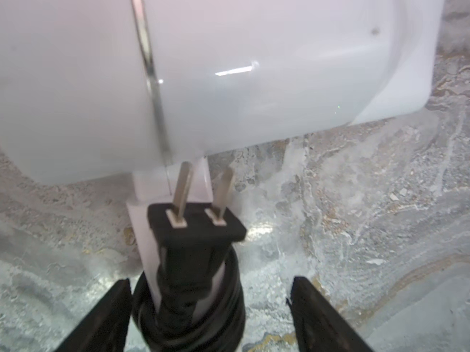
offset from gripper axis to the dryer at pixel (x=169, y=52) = 1.1 cm left and 8.2 cm up
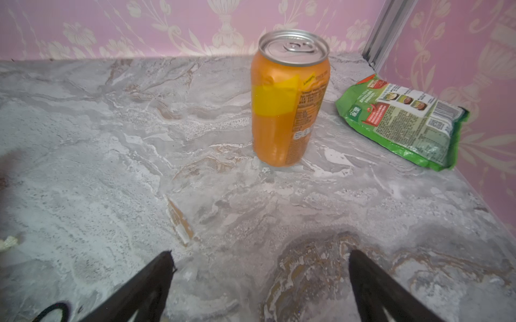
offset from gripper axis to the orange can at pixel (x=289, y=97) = 2.2 cm right and 6.5 cm up
